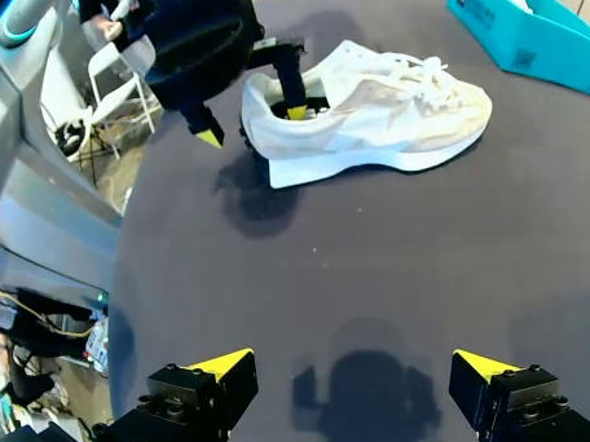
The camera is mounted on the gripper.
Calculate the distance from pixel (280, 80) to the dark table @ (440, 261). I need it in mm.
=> I get 232mm.
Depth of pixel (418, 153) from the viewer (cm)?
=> Approximately 26.3cm.
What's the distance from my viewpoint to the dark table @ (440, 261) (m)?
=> The depth is 0.232m.
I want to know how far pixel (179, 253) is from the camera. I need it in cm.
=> Around 31.5cm.
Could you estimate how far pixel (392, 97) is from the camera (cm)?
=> I'd estimate 22.3cm.
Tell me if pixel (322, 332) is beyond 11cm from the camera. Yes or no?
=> yes
